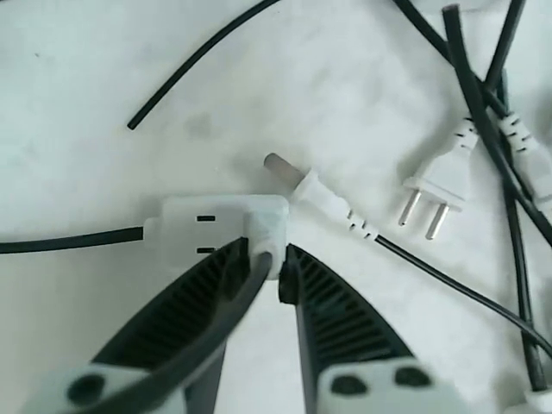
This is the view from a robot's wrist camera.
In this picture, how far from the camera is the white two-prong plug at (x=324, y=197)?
~14.9cm
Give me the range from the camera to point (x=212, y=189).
~16.4cm
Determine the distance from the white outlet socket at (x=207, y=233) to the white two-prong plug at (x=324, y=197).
~4.7cm
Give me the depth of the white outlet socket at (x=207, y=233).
~15.1cm
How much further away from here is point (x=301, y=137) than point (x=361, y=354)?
~8.2cm
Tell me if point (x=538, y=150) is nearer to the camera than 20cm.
Yes
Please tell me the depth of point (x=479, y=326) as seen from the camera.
~16.3cm
